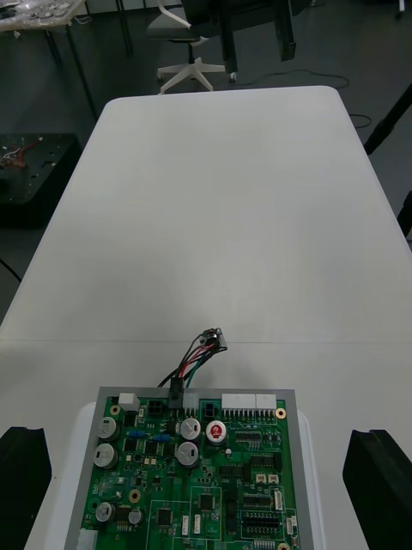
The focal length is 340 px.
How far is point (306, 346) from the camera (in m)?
0.492
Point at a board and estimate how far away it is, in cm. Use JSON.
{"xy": [242, 478], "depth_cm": 28.4}
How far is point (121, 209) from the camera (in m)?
0.735
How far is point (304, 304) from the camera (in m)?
0.540
